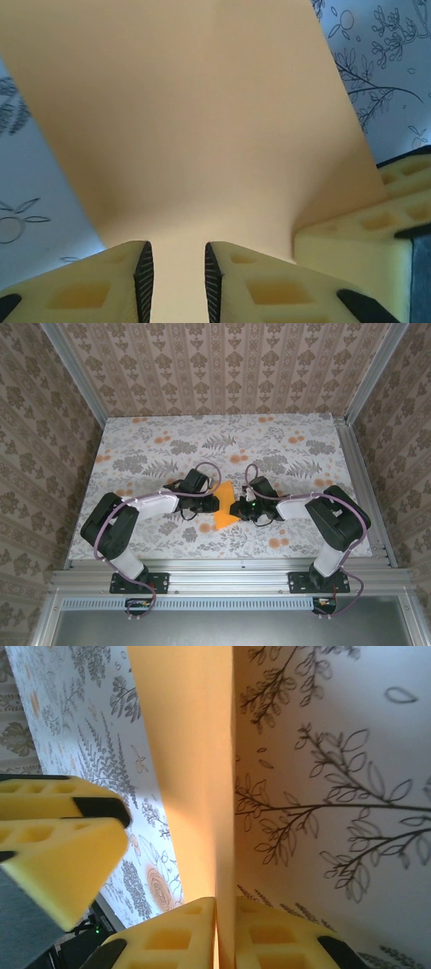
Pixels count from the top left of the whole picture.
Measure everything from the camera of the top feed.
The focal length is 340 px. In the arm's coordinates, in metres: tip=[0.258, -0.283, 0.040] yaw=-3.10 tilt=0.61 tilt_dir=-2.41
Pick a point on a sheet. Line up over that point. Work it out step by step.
Sheet: pixel (169, 80)
Where the gripper would land: (143, 228)
Offset right in the image ≈ 0.010 m
Offset up in the image ≈ 0.051 m
Image right, in the arm's axes = (cos(yaw), sin(yaw)) = (cos(-3.10), sin(-3.10)) = (-0.999, -0.042)
Image up, in the arm's axes = (-sin(yaw), cos(yaw)) = (0.042, -0.999)
Move = offset right · image right + offset up · image up = 0.010 · (-0.999, -0.042) + 0.051 · (0.042, -0.999) = (-0.008, -0.051) m
Goal = tip + move = (0.258, -0.283) + (-0.008, -0.051) = (0.250, -0.334) m
Length of the move = √((-0.008)² + (-0.051)²) = 0.052 m
Lined up already (within 0.02 m)? 0.052 ≥ 0.02, so no
